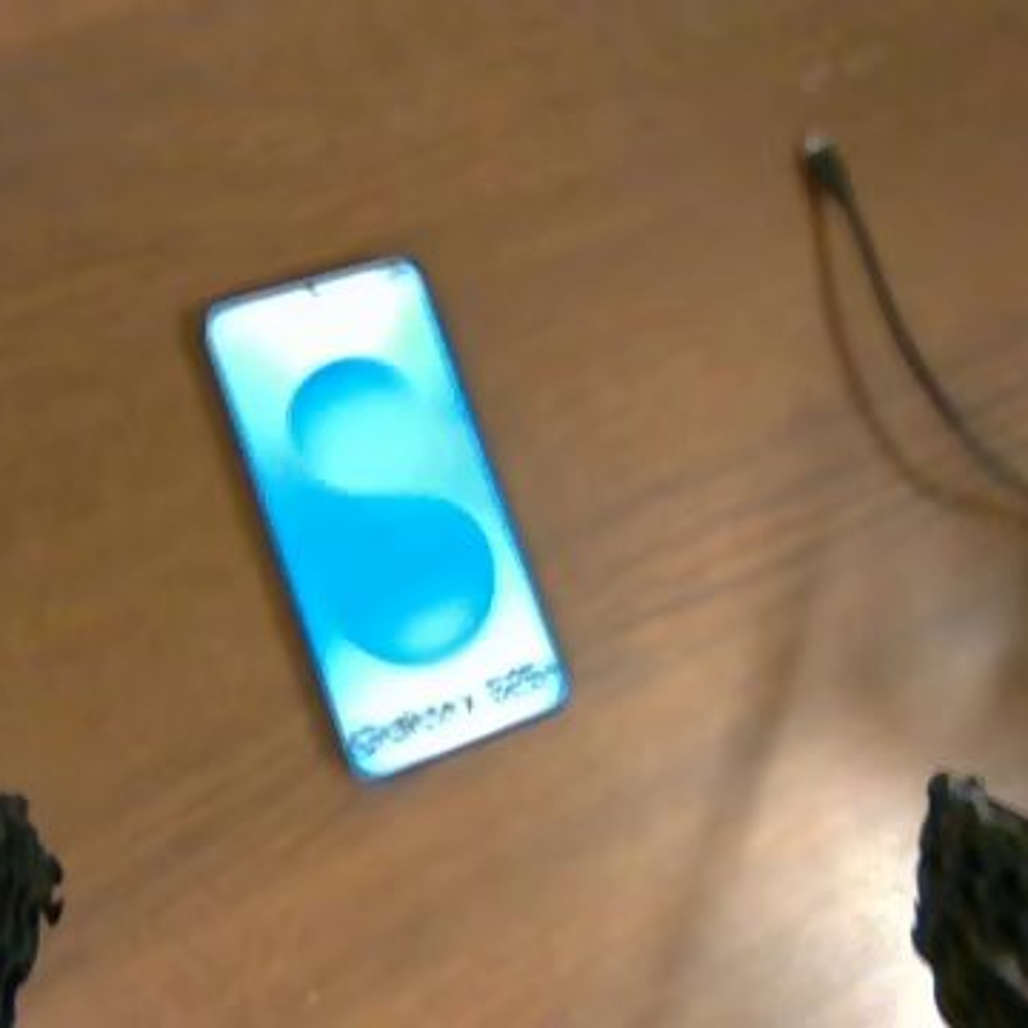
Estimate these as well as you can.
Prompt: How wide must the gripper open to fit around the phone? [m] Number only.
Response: 0.074

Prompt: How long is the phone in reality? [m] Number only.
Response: 0.159

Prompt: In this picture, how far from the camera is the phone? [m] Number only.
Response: 0.299

